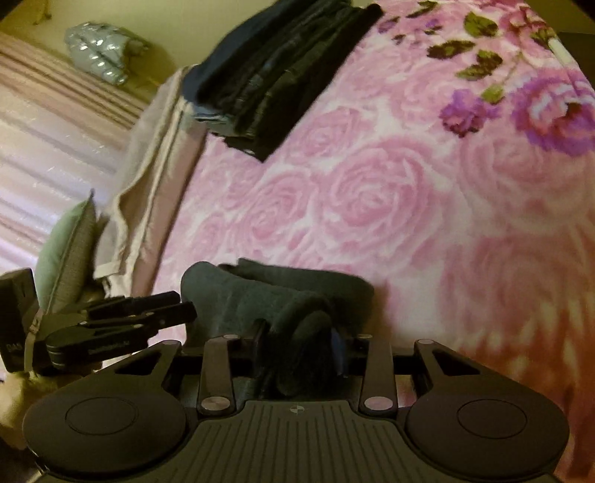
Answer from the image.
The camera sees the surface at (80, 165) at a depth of 1347 millimetres.
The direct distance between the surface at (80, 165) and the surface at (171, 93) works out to 1282 millimetres.
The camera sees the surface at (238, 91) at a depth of 333 millimetres.
